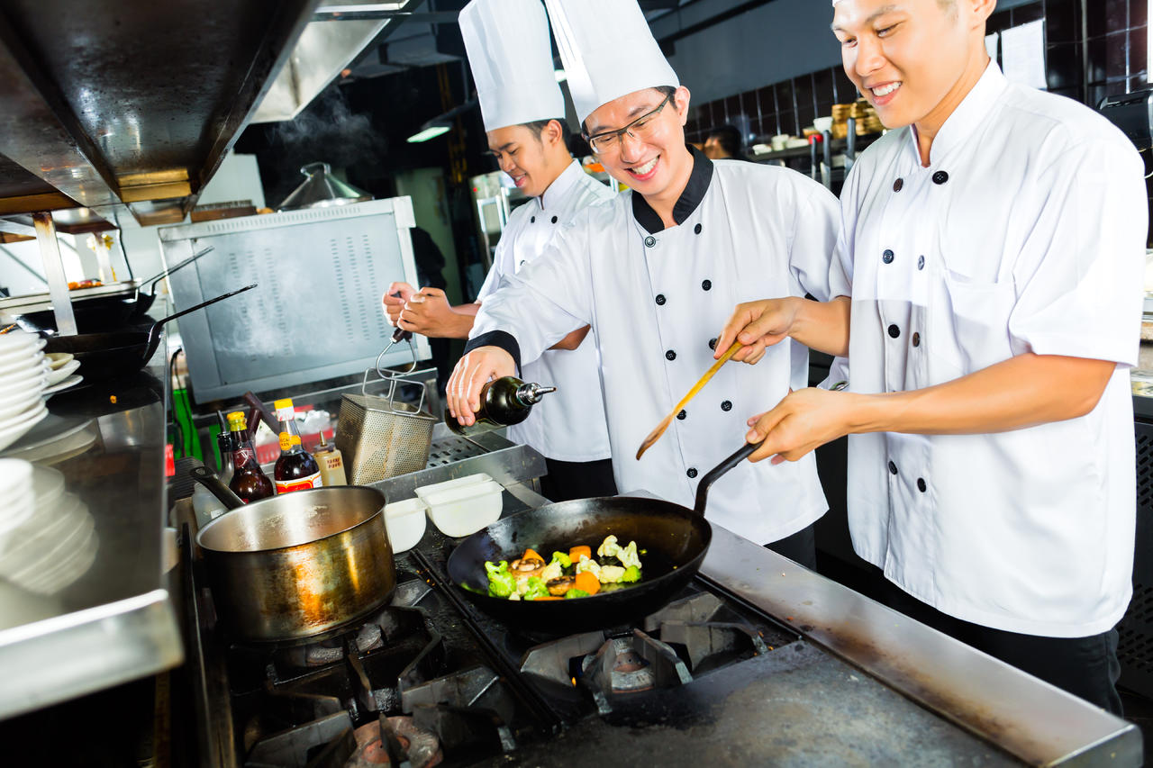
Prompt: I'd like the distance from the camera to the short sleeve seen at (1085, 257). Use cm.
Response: 136.4

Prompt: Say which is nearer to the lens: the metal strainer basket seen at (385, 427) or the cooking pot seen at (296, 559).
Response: cooking pot

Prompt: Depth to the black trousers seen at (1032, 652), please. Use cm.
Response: 153.1

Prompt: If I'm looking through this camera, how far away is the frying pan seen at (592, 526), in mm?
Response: 1499

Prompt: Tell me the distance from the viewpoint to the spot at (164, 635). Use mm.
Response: 737

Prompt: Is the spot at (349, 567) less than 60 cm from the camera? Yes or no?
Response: no

